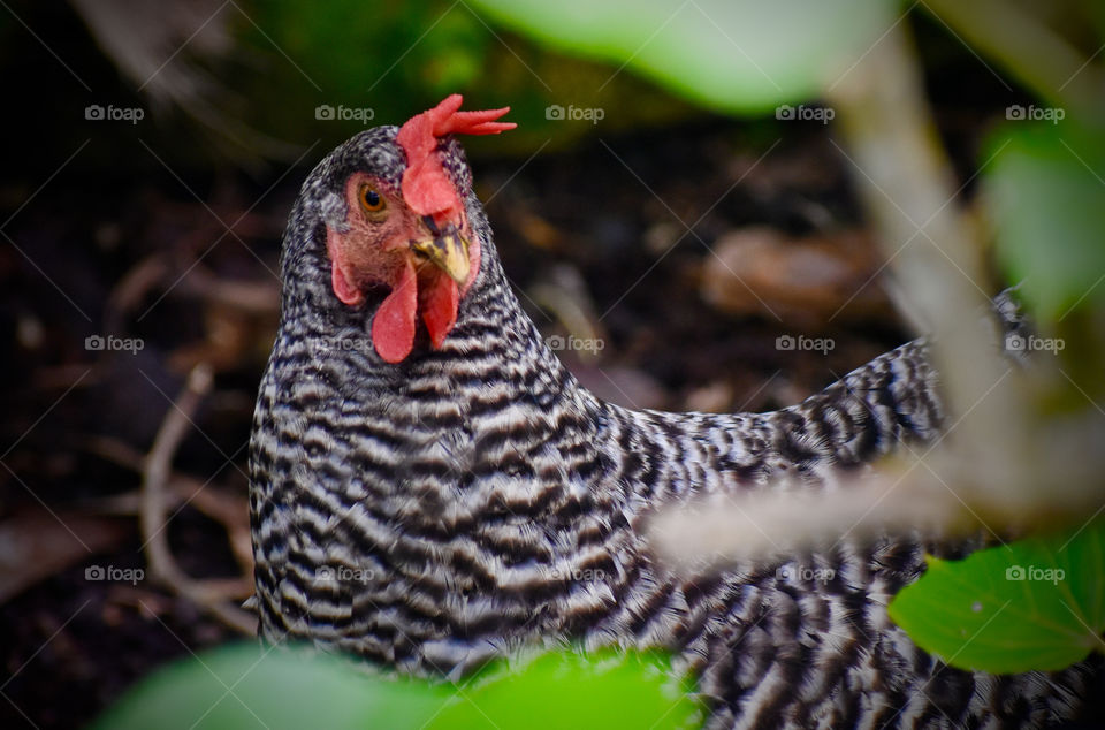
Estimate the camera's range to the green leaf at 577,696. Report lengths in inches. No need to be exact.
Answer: Approx. 14 in.
